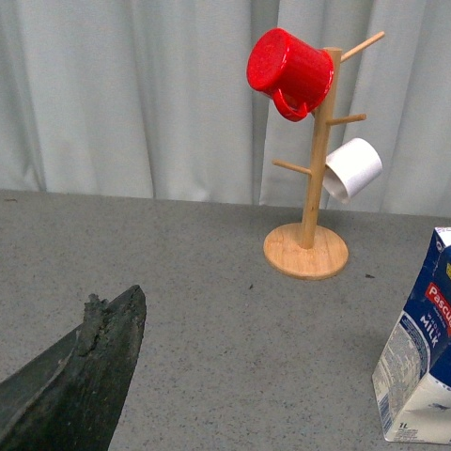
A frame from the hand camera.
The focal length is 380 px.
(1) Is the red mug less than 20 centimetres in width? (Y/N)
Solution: Y
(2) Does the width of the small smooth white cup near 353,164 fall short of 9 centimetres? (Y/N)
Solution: Y
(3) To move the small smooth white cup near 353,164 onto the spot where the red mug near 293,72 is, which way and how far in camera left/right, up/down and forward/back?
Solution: 8.9 centimetres to the left, 7.2 centimetres up, 11.8 centimetres back
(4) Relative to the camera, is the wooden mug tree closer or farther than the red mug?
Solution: farther
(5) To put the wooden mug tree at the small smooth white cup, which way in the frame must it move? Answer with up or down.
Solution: up
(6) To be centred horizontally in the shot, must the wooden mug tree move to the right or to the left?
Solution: left
